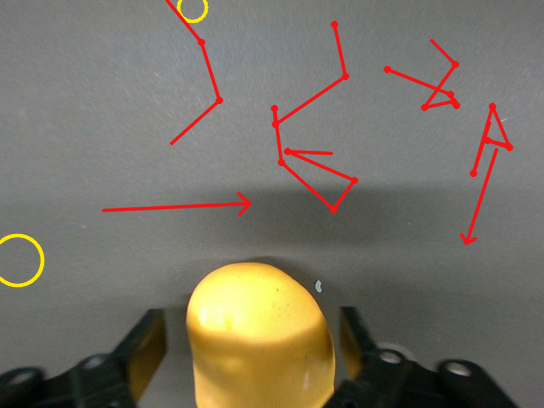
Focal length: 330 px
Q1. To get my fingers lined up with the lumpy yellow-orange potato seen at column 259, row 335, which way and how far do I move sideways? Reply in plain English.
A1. The side-to-side move that centers the gripper on the lumpy yellow-orange potato seen at column 259, row 335 is 0.005 m to the right.

